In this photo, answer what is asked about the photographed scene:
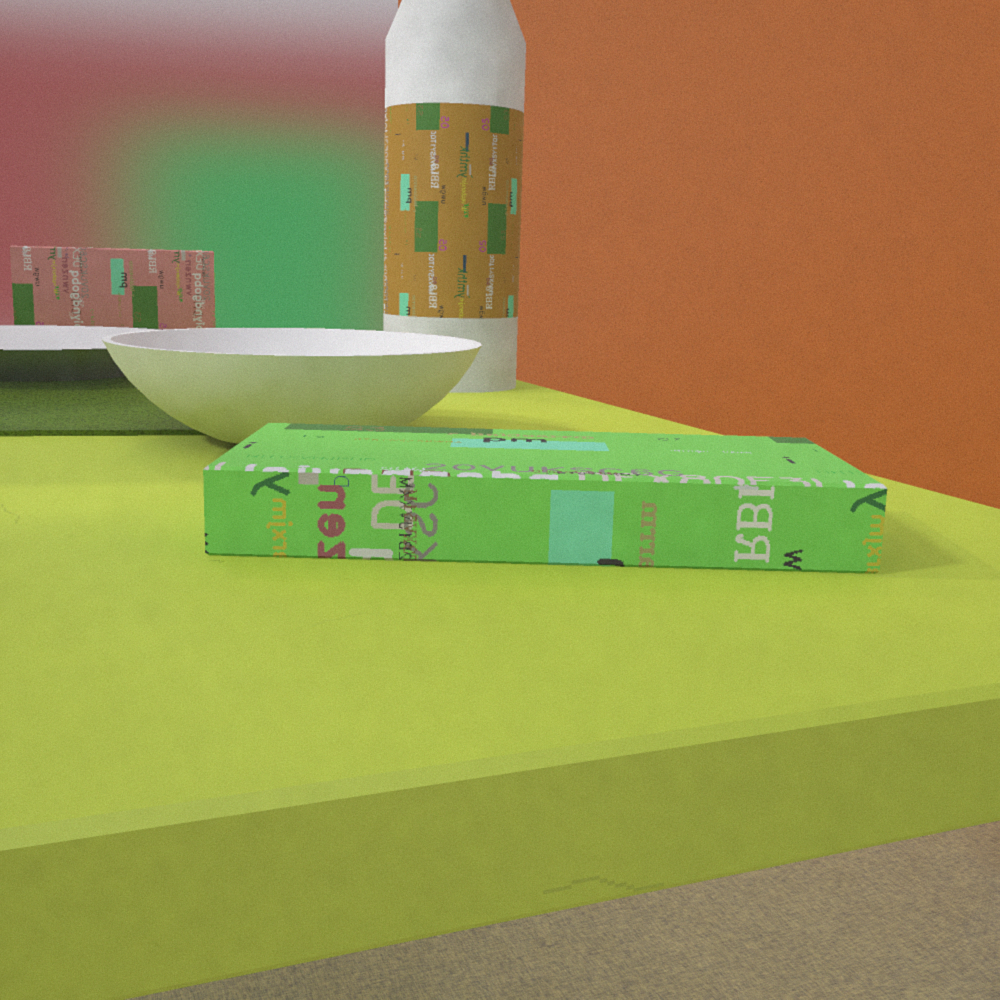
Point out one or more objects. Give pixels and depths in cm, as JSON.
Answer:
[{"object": "box", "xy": [543, 499], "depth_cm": 28.0}]

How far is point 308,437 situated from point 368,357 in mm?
74

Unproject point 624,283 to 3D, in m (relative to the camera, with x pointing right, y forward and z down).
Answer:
(0.468, 4.402, -0.815)

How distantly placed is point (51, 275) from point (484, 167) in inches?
13.27

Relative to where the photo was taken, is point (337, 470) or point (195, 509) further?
point (195, 509)

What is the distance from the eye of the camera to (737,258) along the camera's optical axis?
392.5cm

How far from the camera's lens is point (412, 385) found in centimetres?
41.4

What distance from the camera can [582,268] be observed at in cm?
459.7

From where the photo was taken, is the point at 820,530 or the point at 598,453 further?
the point at 598,453

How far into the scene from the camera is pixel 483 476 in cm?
27.9

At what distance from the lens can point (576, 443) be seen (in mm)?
329

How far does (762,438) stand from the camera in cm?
34.8

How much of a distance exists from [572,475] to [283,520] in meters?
0.070

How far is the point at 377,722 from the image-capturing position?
0.185m

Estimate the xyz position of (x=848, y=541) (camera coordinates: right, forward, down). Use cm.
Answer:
(8.4, 28.1, 1.0)

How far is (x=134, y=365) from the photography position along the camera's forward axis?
409 millimetres

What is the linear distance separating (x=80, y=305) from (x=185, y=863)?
70.1 centimetres

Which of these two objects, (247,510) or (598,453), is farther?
(598,453)
